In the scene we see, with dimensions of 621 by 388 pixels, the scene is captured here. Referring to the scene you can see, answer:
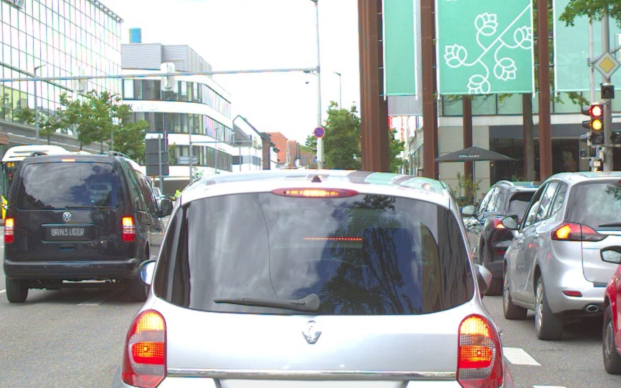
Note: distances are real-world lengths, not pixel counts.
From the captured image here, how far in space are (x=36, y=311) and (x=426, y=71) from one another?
46059 millimetres

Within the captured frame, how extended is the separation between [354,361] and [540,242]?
40.0 feet

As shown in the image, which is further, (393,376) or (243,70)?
(243,70)

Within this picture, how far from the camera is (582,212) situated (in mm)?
16407

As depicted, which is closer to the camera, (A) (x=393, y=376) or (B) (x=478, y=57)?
(A) (x=393, y=376)

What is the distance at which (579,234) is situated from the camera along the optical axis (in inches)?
641

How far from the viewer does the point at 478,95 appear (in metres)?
70.3

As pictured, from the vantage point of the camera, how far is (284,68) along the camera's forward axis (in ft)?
214

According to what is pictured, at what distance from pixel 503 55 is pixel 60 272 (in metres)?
45.5

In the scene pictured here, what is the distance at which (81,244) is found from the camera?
822 inches

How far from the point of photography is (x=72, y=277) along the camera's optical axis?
2096cm

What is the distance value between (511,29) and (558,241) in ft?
159

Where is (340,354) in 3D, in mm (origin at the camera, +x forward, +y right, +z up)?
(6875, 122, -637)

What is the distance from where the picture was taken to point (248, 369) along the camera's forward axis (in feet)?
21.9

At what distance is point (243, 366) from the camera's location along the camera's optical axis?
265 inches

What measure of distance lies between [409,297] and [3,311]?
14111mm

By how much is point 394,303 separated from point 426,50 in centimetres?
5850

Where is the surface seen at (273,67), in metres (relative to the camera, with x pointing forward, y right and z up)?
(65.31, -1.39, 4.73)

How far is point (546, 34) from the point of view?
212ft

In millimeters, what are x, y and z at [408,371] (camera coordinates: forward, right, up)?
(6681, 380, -683)

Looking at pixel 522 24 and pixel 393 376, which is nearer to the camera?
pixel 393 376
